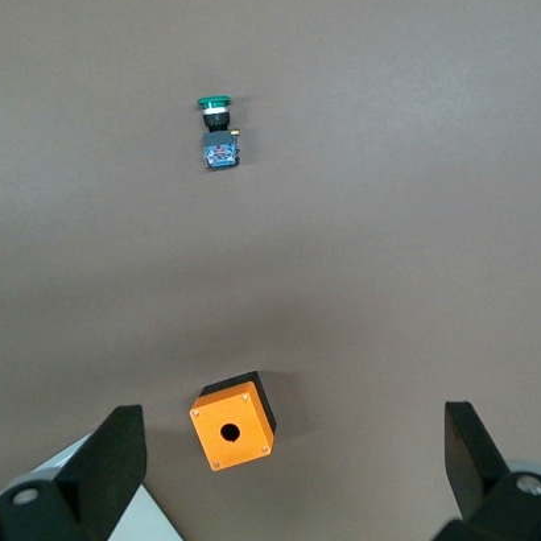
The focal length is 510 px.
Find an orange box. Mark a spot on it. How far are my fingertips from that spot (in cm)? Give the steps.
Where the fingertips would meet: at (295, 412), depth ≈ 16.4 cm
Orange box: at (234, 418), depth ≈ 57.1 cm
Ahead = object depth − fingertip depth = 57.1 − 16.4 = 40.7 cm
Right of the fingertips ≈ -9.5 cm
Down from the fingertips ≈ 15.6 cm
Distance = √(ahead² + right² + down²) = √(40.7² + (-9.5)² + 15.6²) = 44.6 cm
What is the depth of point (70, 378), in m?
0.632
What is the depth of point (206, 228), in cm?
60.5
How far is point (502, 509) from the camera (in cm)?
9.8
